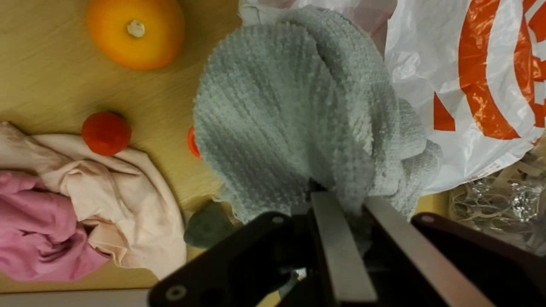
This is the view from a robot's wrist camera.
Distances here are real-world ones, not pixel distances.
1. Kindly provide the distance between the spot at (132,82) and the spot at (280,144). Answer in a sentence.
From the spot at (132,82) to the spot at (280,144) it is 24.0 cm.
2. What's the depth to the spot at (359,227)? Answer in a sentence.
The camera sees the spot at (359,227) at a depth of 12.9 cm.
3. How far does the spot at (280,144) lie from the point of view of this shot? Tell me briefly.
The spot at (280,144) is at a depth of 14.9 cm.
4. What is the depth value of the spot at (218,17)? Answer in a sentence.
In this image, the depth of the spot at (218,17) is roughly 30.5 cm.
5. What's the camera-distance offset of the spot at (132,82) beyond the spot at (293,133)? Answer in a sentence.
The spot at (132,82) sits deeper in the scene than the spot at (293,133), by 18.0 cm.
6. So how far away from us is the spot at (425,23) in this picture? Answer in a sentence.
The distance from the camera to the spot at (425,23) is 26.8 cm.
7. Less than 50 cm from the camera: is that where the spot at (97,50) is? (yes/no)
Yes
